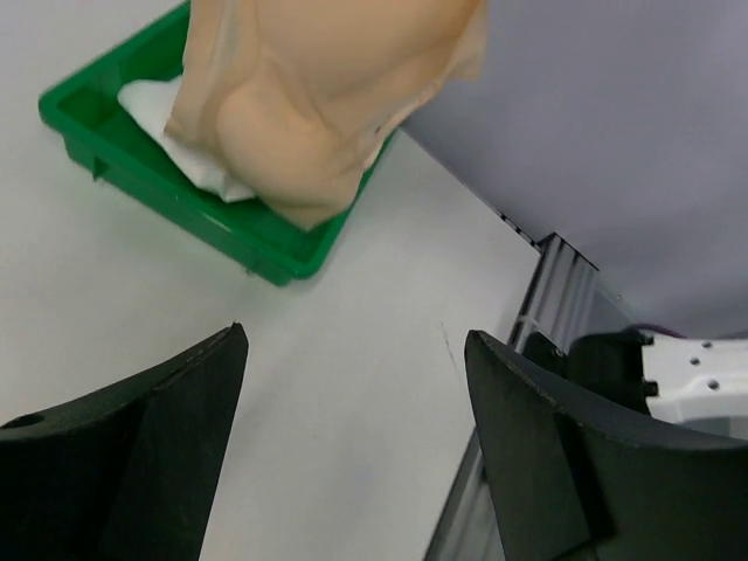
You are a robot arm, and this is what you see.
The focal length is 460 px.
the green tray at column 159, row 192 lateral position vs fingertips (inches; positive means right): -6
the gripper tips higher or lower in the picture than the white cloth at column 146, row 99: lower
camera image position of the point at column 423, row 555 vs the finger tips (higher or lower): lower
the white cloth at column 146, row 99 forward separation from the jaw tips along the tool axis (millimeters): 303
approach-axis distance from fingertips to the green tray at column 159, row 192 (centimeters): 20
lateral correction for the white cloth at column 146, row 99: left
